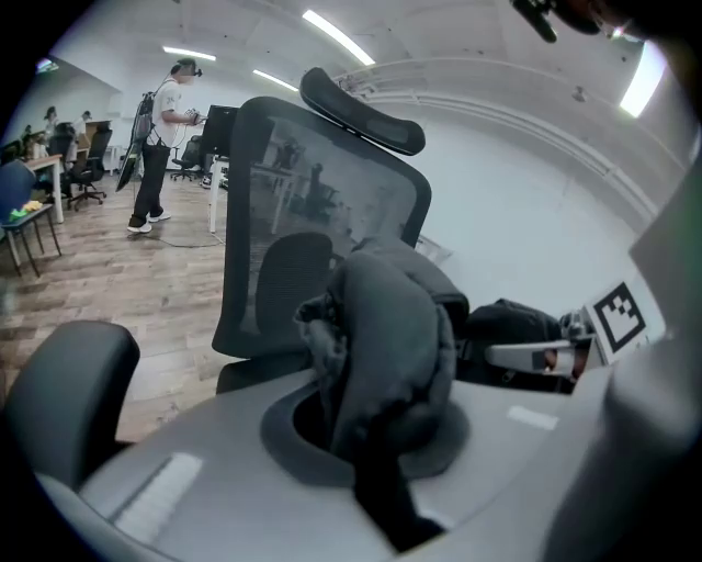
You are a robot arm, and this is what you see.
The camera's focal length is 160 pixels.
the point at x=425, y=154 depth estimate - 2306 mm
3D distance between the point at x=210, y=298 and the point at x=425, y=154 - 3408 mm
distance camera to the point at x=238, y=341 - 284 mm
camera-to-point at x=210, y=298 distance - 827 mm
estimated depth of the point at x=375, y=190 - 372 mm
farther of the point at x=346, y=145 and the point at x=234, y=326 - the point at x=346, y=145
